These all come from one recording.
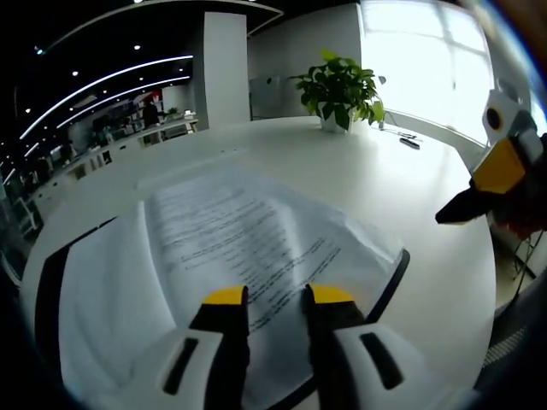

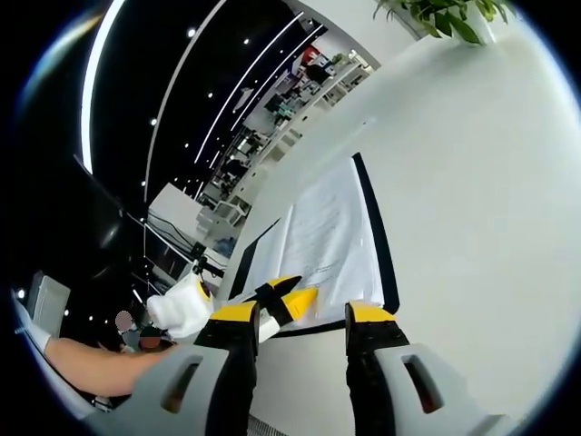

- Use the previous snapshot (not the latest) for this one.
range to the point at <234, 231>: 174 millimeters
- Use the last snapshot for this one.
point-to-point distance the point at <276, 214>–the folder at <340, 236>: 351 millimeters
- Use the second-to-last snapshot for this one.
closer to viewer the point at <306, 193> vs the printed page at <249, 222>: the printed page at <249, 222>
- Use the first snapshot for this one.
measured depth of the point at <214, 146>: 518 millimeters
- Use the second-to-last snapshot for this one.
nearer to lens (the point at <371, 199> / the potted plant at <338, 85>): the point at <371, 199>
